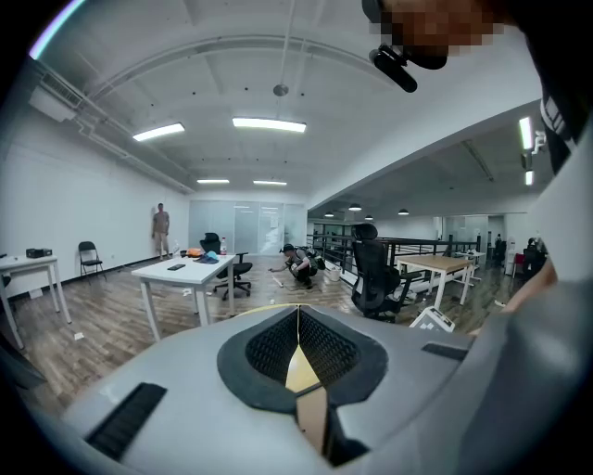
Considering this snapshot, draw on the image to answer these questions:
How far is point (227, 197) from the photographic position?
5809mm

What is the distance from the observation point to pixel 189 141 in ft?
10.275

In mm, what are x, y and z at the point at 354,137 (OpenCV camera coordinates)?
(1253, -2223, 2636)

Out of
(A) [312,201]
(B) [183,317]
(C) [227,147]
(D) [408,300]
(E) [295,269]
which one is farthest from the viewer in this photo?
(A) [312,201]

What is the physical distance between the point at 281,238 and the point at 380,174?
487.6 cm

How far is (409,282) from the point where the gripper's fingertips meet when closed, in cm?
143.7

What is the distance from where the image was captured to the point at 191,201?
213.41 inches

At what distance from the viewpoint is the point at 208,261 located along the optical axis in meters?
1.172

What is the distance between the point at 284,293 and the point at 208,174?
604.5 centimetres

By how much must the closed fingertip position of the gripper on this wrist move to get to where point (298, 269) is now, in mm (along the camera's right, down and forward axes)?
(-4, 556, 2428)

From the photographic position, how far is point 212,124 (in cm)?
265.2

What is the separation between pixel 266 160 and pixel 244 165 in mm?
1054

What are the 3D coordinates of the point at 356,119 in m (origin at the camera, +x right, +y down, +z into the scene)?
(1.293, -2.637, 2.458)

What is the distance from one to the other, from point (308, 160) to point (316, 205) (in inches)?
68.05

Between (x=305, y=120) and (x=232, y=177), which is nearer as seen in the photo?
(x=305, y=120)

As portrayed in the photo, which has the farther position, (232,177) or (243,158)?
(232,177)

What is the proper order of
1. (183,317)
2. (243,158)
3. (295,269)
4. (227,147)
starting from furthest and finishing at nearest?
(243,158), (227,147), (295,269), (183,317)

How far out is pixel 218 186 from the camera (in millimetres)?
5688

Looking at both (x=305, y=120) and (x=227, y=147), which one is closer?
(x=305, y=120)

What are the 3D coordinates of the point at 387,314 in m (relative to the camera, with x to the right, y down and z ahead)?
(1.187, 1.033, 1.538)

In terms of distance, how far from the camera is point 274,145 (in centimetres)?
384.3

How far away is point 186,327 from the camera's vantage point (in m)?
1.145

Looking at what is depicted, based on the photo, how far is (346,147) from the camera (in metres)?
2.970

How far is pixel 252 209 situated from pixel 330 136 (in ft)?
14.093

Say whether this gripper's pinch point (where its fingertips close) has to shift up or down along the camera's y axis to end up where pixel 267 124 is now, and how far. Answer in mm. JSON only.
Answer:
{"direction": "up", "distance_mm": 1939}

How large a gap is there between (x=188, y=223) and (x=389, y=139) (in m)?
7.481

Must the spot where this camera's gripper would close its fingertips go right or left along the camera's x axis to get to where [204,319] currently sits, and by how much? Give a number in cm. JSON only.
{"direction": "left", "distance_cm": 66.6}
